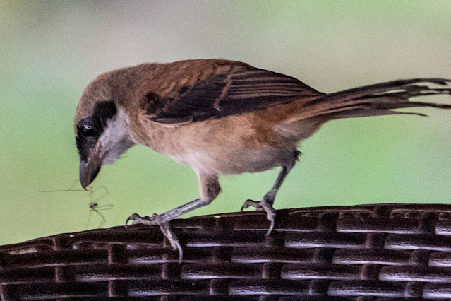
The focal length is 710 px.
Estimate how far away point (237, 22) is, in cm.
25.6
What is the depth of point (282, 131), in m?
0.205
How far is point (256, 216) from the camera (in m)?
0.194
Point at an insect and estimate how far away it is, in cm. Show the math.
Position in the image: (92, 201)
Endpoints: (40, 191), (109, 209)
Size in pixels = sqrt((109 - 40)^2 + (209 - 191)^2) = 71 px
Actual size ≈ 2.5 cm
Distance from the camera = focal length * actual size / size in pixels = 710 * 2.5 / 71 = 25.0 cm
